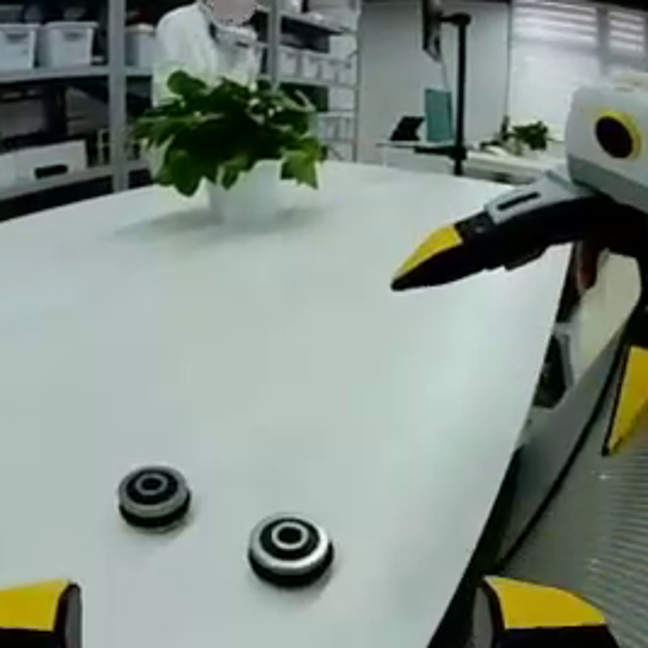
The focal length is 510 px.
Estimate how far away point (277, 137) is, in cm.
87.1
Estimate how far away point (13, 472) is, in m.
0.313
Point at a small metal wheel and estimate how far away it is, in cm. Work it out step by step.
Position in the image: (292, 549)
Edges: (248, 550), (333, 550)
Size in pixels = 333 - 248 = 85 px
Actual size ≈ 4.3 cm
Depth = focal length * actual size / size in pixels = 510 * 4.3 / 85 = 25.8 cm
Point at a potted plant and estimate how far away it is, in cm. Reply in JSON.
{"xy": [231, 137], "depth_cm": 86.1}
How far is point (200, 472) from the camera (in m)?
0.328
